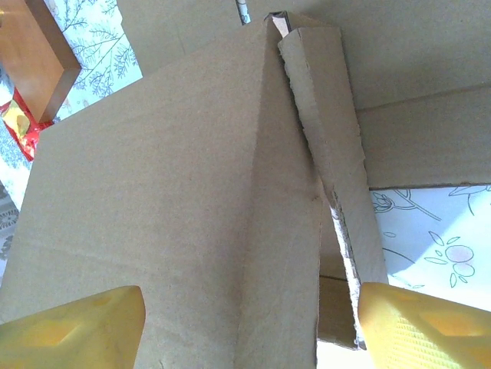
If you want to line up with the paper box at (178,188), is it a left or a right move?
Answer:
Left for the paper box at (178,188).
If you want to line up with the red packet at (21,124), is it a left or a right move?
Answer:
Left for the red packet at (21,124).
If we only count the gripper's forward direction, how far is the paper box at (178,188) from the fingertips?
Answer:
4.0 centimetres.
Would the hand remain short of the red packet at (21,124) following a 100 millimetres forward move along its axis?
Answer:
Yes.
